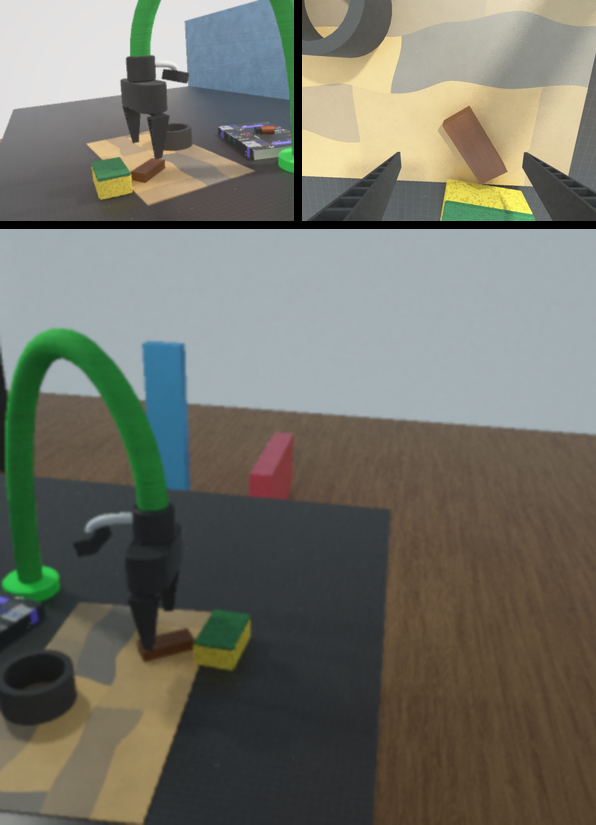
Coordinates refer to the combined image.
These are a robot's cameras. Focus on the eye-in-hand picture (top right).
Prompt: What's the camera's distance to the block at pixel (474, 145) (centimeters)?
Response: 17.2cm

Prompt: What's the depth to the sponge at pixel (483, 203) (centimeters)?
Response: 17.4cm

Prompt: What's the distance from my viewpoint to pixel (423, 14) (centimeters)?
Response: 16.0cm

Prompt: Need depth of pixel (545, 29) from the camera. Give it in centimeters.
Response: 15.8cm

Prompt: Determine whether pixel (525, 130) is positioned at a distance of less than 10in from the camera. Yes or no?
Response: yes

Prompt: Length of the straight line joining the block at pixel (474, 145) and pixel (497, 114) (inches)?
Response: 1.7in

